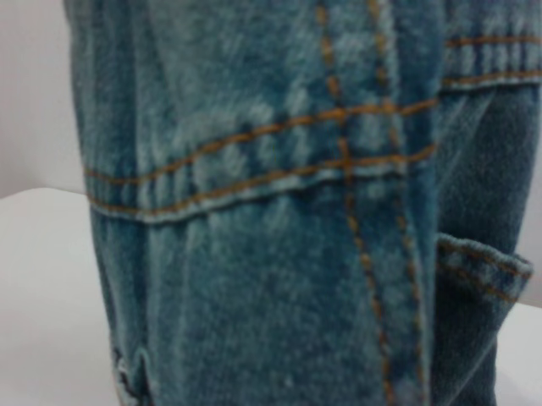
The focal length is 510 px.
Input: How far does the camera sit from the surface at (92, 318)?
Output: roughly 14.2 inches
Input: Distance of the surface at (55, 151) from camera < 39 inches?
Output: yep
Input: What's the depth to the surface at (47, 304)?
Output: roughly 15.1 inches
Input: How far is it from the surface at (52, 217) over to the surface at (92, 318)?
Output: roughly 9.4 inches
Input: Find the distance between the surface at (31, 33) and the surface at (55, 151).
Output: roughly 5.3 inches
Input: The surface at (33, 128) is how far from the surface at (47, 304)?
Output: roughly 12.5 inches
